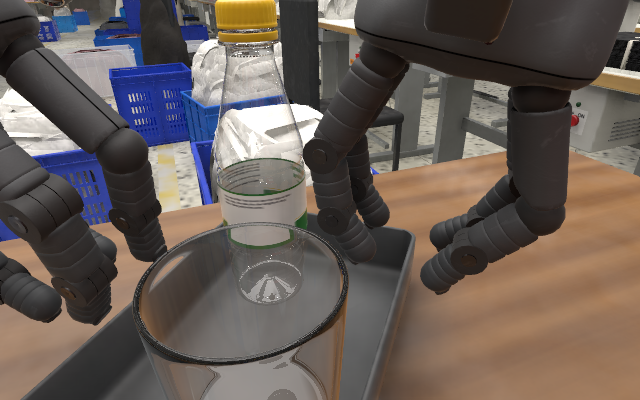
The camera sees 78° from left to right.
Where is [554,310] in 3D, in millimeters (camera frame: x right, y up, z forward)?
(157, -74, 265)

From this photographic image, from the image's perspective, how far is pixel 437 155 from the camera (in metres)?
2.043

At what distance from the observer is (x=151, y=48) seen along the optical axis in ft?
10.108

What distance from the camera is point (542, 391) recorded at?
212mm

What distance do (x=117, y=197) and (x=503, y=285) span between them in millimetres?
258

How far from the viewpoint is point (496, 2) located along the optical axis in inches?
3.27

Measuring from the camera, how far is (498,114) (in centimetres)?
328.1

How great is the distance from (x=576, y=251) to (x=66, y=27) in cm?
1368.7

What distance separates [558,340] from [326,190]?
17.8 centimetres

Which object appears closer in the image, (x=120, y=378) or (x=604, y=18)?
(x=604, y=18)

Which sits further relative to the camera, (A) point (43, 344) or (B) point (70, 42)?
(B) point (70, 42)

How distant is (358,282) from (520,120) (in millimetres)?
175

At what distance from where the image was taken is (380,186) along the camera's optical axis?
0.435m

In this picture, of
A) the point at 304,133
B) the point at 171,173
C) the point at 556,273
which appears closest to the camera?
the point at 556,273

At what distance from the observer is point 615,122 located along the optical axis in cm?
106.9

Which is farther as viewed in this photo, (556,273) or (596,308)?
(556,273)

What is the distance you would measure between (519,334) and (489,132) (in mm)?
1767

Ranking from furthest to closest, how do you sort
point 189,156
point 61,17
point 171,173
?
point 61,17 → point 189,156 → point 171,173

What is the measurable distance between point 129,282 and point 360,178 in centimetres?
19.7

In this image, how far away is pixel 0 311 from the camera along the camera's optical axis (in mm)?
273

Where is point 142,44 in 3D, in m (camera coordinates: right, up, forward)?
(-1.412, 1.237, 3.154)

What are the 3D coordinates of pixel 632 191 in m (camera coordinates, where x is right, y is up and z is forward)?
(0.326, 0.009, 0.414)

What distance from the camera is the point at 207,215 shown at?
15.17 inches
